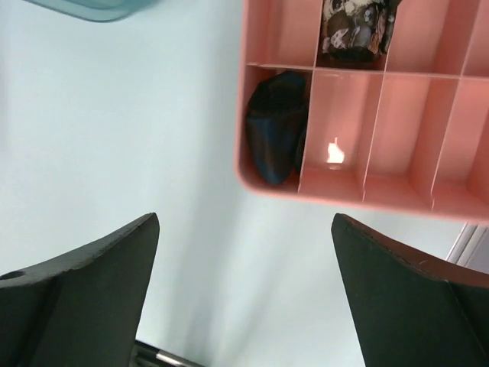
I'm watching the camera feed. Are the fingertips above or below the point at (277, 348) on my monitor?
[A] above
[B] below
[A] above
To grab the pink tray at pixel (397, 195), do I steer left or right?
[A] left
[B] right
[B] right
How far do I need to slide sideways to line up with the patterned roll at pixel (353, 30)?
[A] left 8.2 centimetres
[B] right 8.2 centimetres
[B] right 8.2 centimetres
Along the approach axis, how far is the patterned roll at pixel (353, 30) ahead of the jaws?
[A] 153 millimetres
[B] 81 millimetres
[A] 153 millimetres
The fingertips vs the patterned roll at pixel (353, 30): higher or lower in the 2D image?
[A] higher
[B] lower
[B] lower
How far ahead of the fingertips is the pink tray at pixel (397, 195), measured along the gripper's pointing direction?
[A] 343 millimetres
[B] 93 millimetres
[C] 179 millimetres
[B] 93 millimetres
